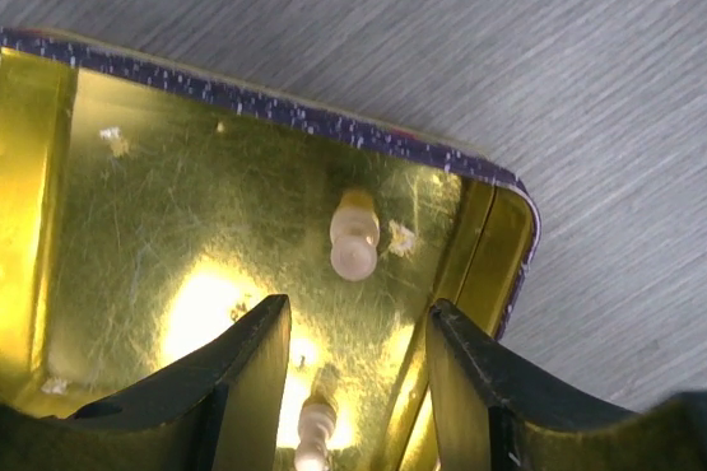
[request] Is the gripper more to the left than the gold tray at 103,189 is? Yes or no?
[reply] no
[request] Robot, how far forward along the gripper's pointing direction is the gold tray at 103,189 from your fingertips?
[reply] Still 5.5 cm.
